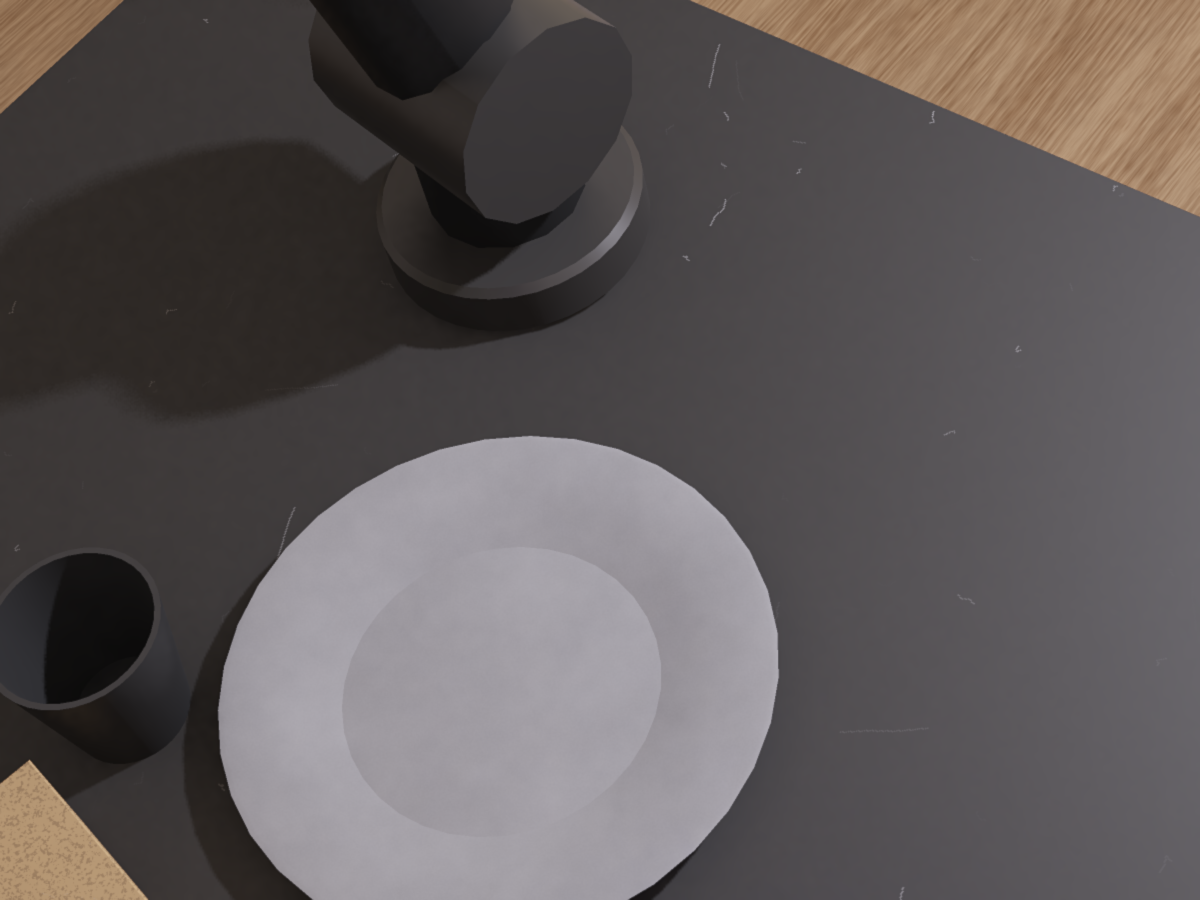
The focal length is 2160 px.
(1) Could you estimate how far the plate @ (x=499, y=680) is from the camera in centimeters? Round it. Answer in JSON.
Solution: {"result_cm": 101}
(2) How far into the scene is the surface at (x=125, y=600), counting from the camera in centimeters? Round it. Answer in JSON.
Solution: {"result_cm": 102}
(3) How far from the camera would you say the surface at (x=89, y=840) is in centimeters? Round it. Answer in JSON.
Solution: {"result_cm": 93}
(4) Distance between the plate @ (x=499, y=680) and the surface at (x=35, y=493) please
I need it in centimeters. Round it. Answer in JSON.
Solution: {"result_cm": 28}
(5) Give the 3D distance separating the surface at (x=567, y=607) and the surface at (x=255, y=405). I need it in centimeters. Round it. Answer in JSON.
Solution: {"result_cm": 22}
